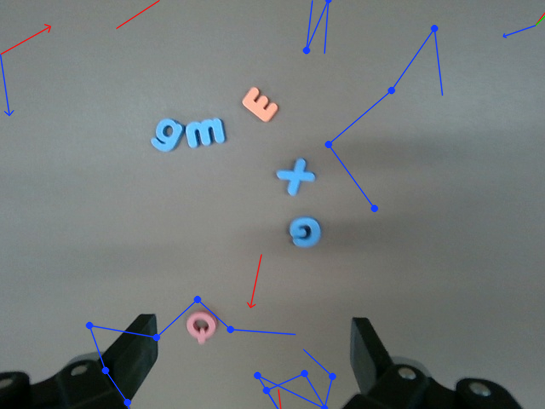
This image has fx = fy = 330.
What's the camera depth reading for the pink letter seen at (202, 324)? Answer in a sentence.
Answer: The pink letter seen at (202, 324) is at a depth of 378 millimeters.
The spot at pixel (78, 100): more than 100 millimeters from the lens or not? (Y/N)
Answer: Y
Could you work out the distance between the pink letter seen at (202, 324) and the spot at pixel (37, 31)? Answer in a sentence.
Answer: The spot at pixel (37, 31) lies at a distance from the pink letter seen at (202, 324) of about 342 millimeters.
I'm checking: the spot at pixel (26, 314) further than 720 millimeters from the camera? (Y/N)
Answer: N
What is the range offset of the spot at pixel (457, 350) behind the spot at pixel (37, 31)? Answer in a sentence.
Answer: The extra depth of the spot at pixel (457, 350) over the spot at pixel (37, 31) is 64 millimeters.
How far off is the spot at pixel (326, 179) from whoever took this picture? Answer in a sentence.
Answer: The camera is separated from the spot at pixel (326, 179) by 342 millimeters.
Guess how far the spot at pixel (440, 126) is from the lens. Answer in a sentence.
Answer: The distance between the lens and the spot at pixel (440, 126) is 329 millimeters.
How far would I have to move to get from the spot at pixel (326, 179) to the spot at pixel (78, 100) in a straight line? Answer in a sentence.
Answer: A straight line from the spot at pixel (326, 179) to the spot at pixel (78, 100) would be 262 millimeters long.
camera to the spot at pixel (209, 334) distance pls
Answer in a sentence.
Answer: The spot at pixel (209, 334) appears at a camera distance of 374 millimeters.
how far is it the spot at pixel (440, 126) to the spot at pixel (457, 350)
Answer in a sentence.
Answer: The Euclidean distance from the spot at pixel (440, 126) to the spot at pixel (457, 350) measures 257 millimeters.
